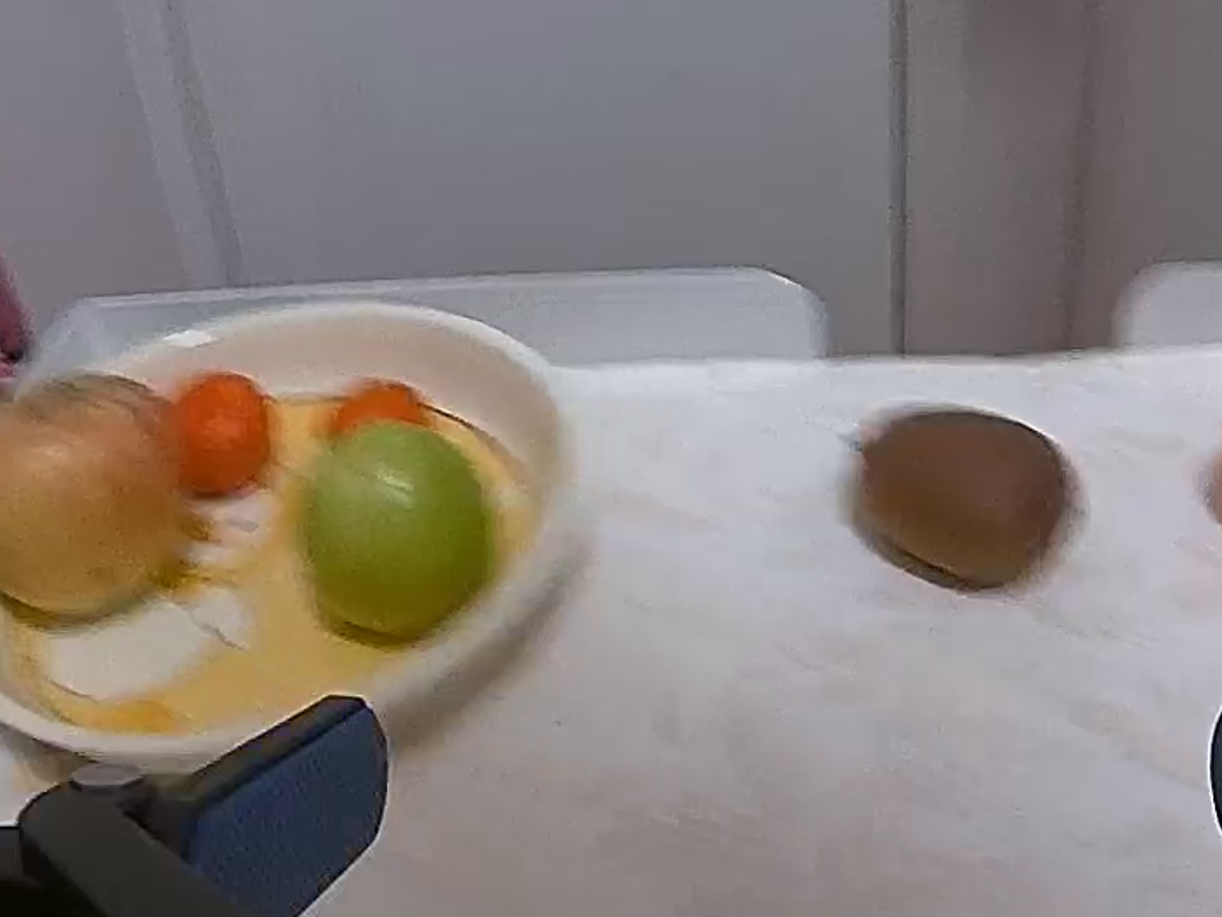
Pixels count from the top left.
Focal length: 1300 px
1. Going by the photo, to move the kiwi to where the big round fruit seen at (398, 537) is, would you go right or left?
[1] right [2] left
2
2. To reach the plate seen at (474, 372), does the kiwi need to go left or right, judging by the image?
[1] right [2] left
2
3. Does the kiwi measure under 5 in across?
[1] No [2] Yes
2
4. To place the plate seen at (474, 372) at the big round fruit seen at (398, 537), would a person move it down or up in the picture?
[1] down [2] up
1
